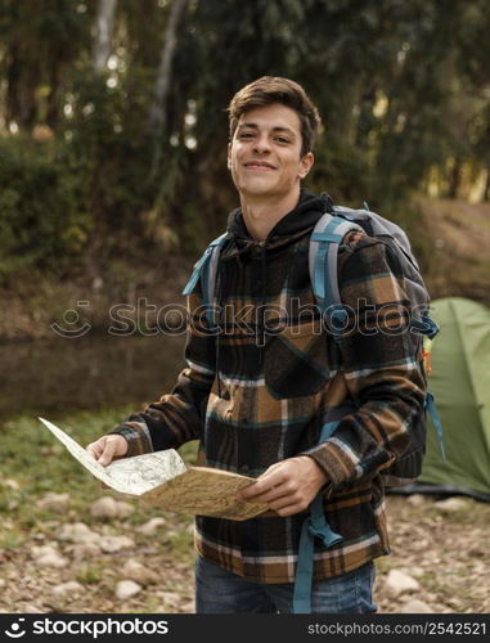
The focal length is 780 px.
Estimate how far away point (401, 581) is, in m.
4.40
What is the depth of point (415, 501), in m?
5.89
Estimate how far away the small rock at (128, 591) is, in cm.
428.5
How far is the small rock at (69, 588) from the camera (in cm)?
423.8
